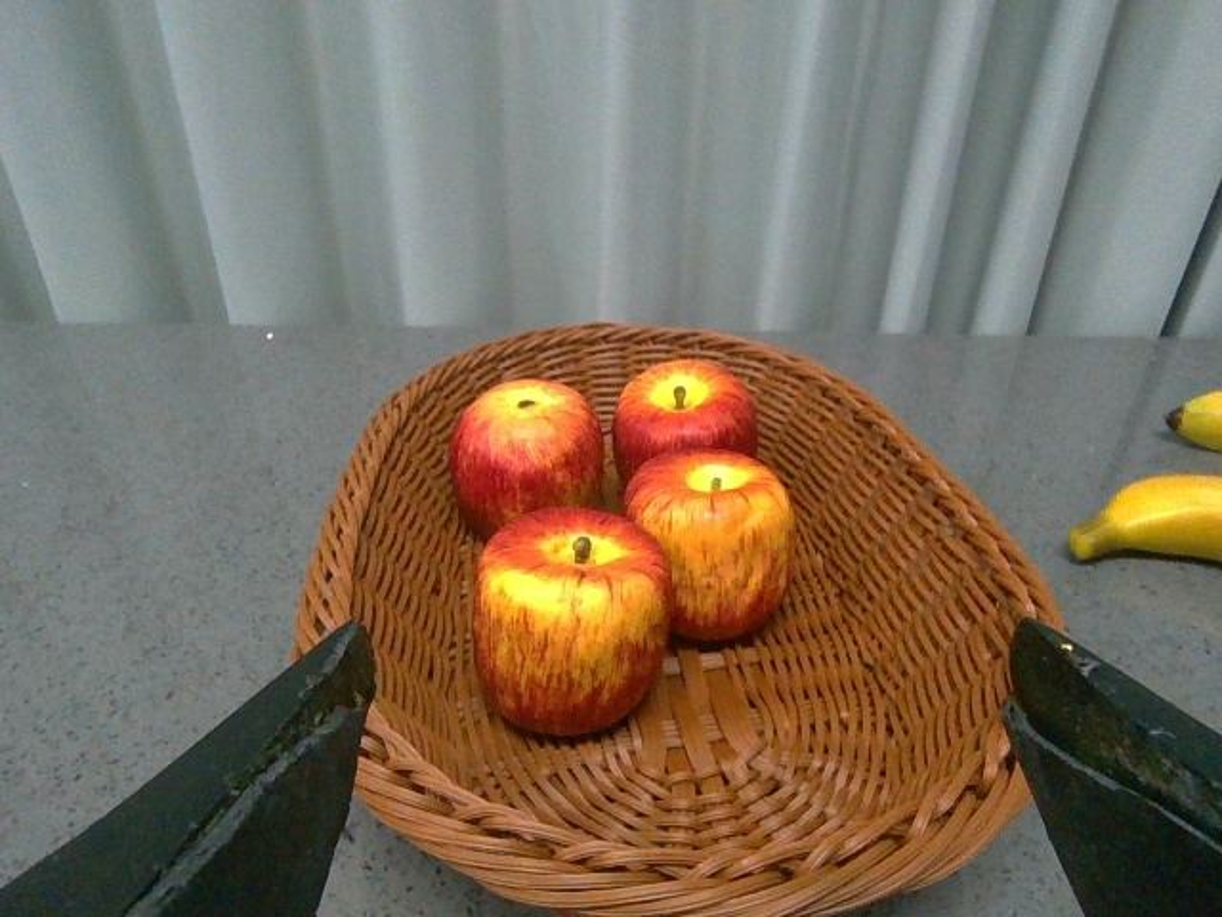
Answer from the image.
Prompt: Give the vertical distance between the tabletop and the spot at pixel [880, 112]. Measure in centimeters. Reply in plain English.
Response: The spot at pixel [880, 112] is 17.0 cm above the tabletop.

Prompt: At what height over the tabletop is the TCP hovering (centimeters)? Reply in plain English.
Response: The fingertips are 15.0 cm off the tabletop.

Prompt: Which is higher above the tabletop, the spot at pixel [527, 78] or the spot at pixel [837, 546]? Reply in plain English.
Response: Of the spot at pixel [527, 78] and the spot at pixel [837, 546], the spot at pixel [527, 78] is higher.

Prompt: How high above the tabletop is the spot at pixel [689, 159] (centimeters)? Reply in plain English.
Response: Relative to the tabletop, the height of the spot at pixel [689, 159] is 13.1 cm.

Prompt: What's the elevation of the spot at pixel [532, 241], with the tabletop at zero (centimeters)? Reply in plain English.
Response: Measured up from the tabletop, the spot at pixel [532, 241] is at 6.1 cm.

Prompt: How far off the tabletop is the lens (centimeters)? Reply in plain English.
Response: The lens's height over the tabletop is 21.9 cm.

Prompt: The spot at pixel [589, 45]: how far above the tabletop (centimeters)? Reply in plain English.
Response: Relative to the tabletop, the height of the spot at pixel [589, 45] is 21.3 cm.

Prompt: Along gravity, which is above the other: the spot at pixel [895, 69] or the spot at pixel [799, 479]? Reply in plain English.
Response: Of the spot at pixel [895, 69] and the spot at pixel [799, 479], the spot at pixel [895, 69] is higher.

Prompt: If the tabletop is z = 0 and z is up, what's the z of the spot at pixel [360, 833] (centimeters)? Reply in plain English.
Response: Measured up from the tabletop, the spot at pixel [360, 833] is at 0.0 cm.

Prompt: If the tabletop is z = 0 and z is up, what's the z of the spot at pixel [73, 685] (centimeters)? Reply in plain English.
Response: The spot at pixel [73, 685] is 0.0 cm above the tabletop.

